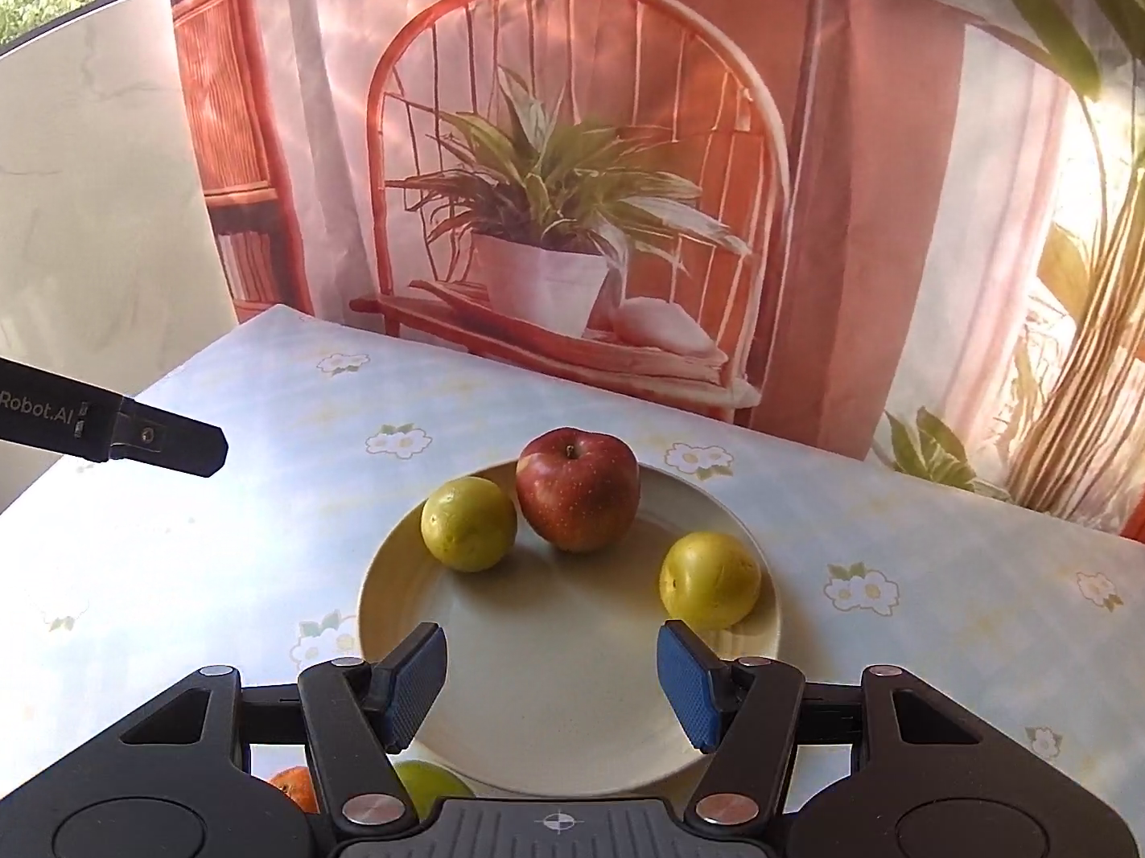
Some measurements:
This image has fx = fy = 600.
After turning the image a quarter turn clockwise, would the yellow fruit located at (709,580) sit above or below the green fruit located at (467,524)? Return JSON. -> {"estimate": "below"}
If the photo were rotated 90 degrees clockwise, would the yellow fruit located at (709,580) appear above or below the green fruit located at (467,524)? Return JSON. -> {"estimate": "below"}
